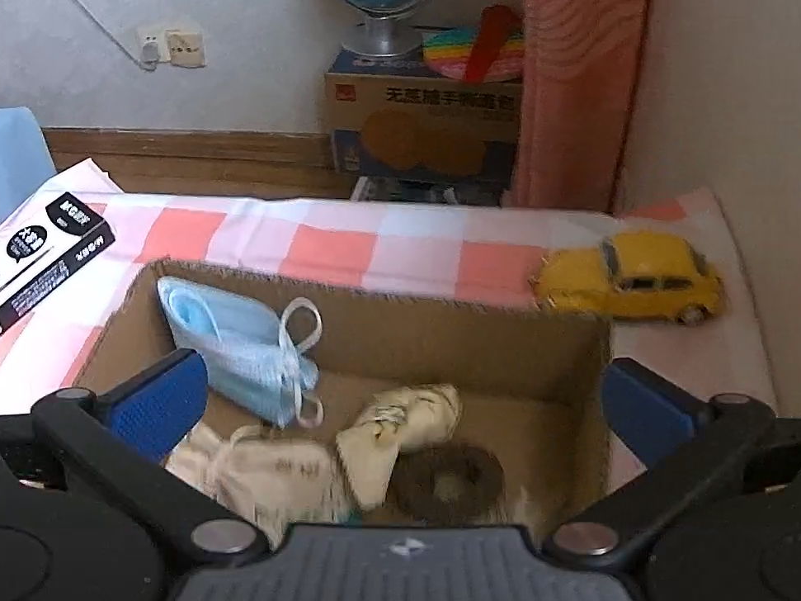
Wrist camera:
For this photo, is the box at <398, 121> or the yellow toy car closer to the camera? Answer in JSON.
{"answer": "yellow toy car"}
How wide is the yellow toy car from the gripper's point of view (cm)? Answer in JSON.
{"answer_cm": 5}
